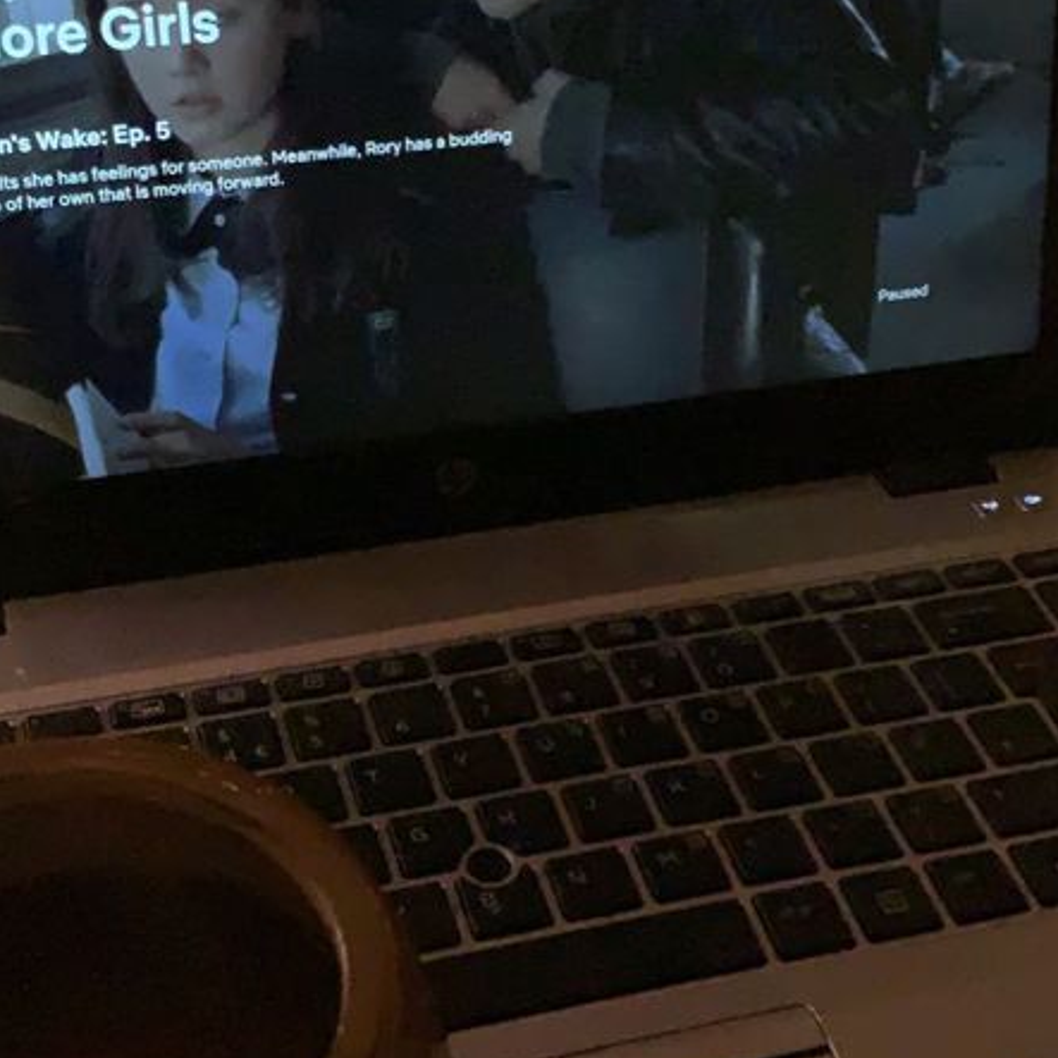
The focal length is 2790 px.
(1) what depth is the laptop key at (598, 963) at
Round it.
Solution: Approx. 55cm
